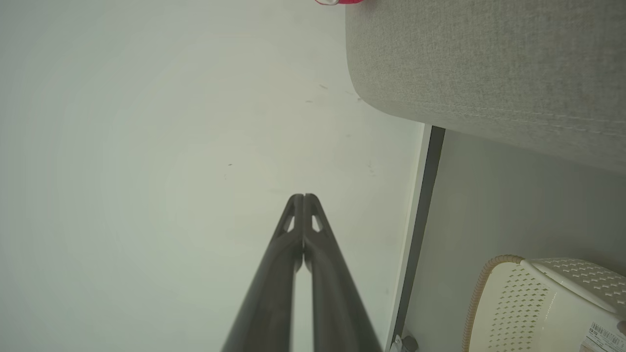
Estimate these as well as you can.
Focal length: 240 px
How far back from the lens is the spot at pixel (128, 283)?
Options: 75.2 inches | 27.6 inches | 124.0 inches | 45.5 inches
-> 27.6 inches
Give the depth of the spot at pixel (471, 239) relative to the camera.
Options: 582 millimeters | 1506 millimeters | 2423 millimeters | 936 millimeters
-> 582 millimeters
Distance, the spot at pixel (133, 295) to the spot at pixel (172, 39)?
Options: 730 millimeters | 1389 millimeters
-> 730 millimeters
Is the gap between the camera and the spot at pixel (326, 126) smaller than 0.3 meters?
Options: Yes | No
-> No
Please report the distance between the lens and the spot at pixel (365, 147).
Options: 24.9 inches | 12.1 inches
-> 24.9 inches
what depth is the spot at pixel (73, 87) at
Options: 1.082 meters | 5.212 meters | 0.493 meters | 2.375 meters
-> 0.493 meters
